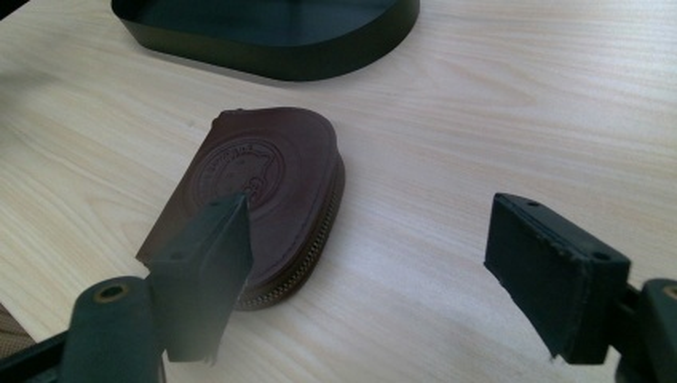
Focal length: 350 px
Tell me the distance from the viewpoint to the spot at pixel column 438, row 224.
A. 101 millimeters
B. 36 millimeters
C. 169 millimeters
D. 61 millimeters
C.
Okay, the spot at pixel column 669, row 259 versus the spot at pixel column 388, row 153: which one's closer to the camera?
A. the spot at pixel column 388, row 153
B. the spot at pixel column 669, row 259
B.
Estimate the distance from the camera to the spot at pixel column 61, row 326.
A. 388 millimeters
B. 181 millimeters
B.
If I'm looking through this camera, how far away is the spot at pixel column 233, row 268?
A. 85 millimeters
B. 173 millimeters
A.
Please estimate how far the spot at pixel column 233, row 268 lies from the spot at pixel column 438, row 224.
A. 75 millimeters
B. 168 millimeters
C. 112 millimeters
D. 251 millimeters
C.
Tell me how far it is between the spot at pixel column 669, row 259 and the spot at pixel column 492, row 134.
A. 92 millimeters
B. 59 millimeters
A.
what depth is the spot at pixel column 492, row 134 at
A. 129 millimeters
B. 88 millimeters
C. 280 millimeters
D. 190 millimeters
D.
